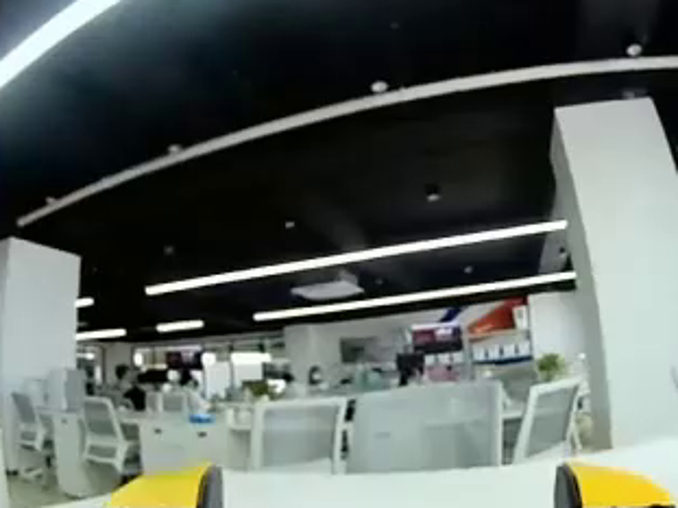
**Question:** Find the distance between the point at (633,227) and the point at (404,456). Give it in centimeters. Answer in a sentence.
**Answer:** The direct distance between the point at (633,227) and the point at (404,456) works out to 209 centimeters.

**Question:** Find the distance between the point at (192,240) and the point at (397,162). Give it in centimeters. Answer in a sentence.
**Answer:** The direct distance between the point at (192,240) and the point at (397,162) works out to 248 centimeters.

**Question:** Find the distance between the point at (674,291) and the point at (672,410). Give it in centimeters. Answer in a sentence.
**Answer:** The direct distance between the point at (674,291) and the point at (672,410) works out to 71 centimeters.

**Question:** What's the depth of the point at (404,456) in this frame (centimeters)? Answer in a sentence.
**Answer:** The point at (404,456) lies at roughly 116 centimeters from the camera.

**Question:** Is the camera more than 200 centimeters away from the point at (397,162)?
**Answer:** Yes.

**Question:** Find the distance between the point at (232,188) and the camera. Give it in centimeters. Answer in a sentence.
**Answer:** The point at (232,188) has a depth from the camera of 386 centimeters.

